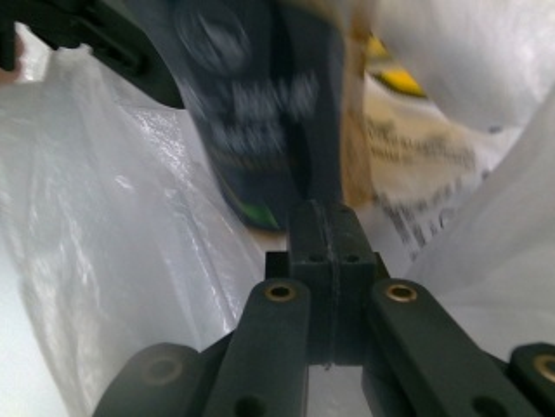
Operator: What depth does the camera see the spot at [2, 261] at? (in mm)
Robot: Close to 170 mm.
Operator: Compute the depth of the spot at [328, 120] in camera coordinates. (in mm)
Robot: 86 mm from the camera.
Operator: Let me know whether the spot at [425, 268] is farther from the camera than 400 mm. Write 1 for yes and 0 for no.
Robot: 0
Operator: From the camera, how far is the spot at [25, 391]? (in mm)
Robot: It's roughly 134 mm from the lens.
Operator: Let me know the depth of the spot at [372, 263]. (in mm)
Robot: About 75 mm.
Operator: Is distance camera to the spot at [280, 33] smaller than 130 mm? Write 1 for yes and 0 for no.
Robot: 1
